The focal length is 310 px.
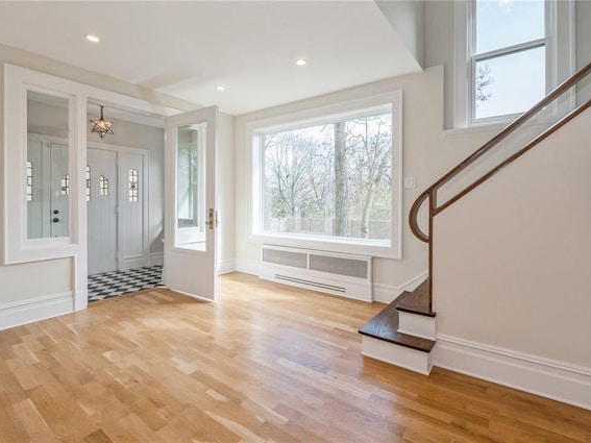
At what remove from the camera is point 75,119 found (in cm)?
337

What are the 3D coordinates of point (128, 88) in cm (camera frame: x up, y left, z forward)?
(165, 207, 381)

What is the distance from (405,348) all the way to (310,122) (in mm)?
3340

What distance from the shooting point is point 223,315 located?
3320mm

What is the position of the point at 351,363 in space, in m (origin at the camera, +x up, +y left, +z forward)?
(-1.08, -0.43, 2.33)

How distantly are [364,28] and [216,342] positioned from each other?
2.98m

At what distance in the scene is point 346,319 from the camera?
10.6ft

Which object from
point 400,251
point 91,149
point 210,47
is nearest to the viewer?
point 210,47

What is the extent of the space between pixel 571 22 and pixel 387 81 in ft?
5.48

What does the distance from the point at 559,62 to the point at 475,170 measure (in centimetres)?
117

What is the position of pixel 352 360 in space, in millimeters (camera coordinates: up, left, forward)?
(-1078, -446, 2378)

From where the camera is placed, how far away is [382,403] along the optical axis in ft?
6.10

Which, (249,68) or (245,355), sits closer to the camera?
(245,355)

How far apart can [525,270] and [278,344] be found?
193cm

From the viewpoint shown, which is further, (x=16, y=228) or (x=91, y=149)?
(x=91, y=149)

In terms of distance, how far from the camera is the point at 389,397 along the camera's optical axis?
1.92 meters

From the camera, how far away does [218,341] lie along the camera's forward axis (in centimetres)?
269

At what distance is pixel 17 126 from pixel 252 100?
106 inches

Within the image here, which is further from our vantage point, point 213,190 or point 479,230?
point 213,190

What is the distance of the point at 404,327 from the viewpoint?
2.45 metres

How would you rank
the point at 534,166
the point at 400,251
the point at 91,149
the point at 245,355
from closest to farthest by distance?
the point at 534,166, the point at 245,355, the point at 400,251, the point at 91,149

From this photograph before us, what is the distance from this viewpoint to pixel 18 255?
9.87ft

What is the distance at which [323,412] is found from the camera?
1.78m
